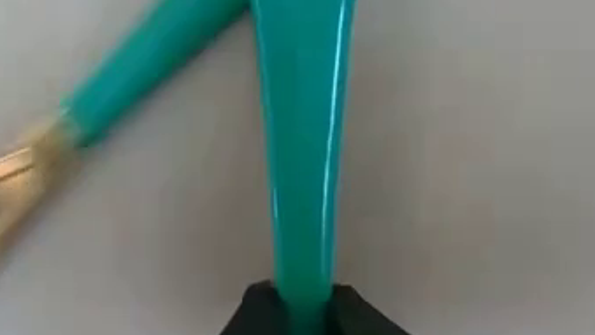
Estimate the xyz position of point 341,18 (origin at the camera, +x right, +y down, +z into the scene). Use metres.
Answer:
(0.007, -0.024, 0.096)

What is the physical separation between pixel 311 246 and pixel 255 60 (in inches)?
1.44

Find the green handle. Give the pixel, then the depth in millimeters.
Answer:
[299,267], 96 millimeters

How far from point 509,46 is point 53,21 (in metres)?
0.084

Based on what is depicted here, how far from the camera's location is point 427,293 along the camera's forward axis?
0.114m

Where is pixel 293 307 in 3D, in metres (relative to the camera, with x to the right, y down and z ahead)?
(-0.001, 0.024, 0.096)

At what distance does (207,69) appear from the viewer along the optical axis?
0.107m

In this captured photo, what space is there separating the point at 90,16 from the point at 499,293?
0.312 ft

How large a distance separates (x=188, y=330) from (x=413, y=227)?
0.049 metres

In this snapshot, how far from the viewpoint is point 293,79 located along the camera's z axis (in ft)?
0.314

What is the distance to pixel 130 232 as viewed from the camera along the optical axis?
0.356 feet

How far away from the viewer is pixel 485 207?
11.3 centimetres

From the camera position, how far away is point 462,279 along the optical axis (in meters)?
0.114

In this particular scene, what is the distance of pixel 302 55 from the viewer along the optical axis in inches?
3.77

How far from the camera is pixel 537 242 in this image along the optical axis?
0.376 ft
